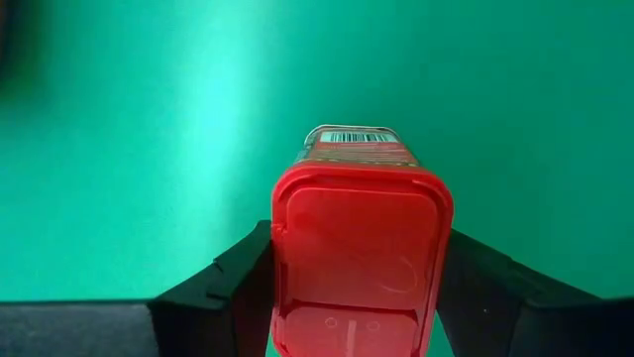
distance the pink-capped spice jar at <361, 252> to the surface at <184, 222>: 146 millimetres
line length the surface at <286, 57> to the surface at <419, 252>: 144 millimetres
farther from lens, the pink-capped spice jar at <361, 252> or the surface at <593, 262>: The surface at <593, 262>
closer to camera (the surface at <254, 334> vs the surface at <184, 222>): The surface at <254, 334>
which nearer the surface at <419, 252> vs the surface at <286, 57>: The surface at <419, 252>
distance from the surface at <593, 262> to the surface at <254, 334>: 248 millimetres
the surface at <394, 341> / the surface at <304, 342> distance: 25 millimetres
